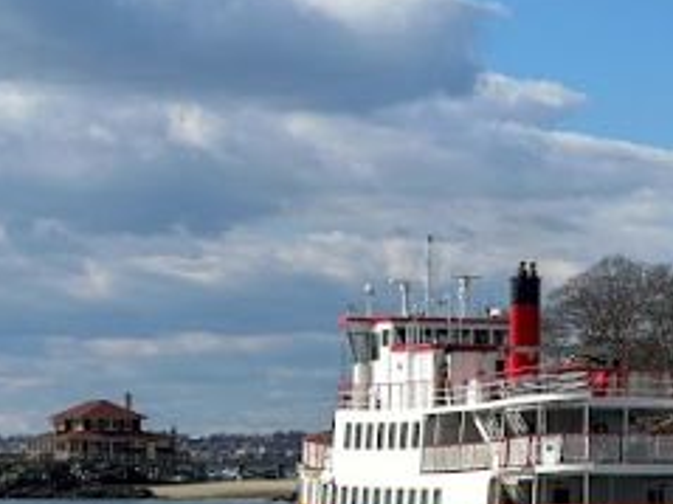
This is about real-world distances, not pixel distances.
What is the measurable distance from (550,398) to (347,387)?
17965 mm

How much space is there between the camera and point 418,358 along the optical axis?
232ft

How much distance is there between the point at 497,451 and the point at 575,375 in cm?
364

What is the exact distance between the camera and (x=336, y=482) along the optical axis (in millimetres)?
76939

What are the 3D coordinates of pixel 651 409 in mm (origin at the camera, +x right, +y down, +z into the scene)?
(10074, 5055, 62858)

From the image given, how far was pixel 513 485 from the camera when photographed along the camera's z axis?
63.4m

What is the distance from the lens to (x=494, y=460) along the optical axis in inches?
2494

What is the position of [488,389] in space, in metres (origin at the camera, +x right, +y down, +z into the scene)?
(5.04, 4.58, 65.49)

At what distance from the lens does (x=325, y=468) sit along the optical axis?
79.7 m

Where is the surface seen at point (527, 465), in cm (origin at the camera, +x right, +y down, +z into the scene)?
(596, 668, 6151)

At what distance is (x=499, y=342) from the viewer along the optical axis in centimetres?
7293

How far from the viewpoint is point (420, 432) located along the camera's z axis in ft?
227

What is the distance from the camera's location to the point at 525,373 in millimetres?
65593

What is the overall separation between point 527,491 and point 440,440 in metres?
6.44

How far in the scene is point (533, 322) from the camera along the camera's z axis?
223 feet
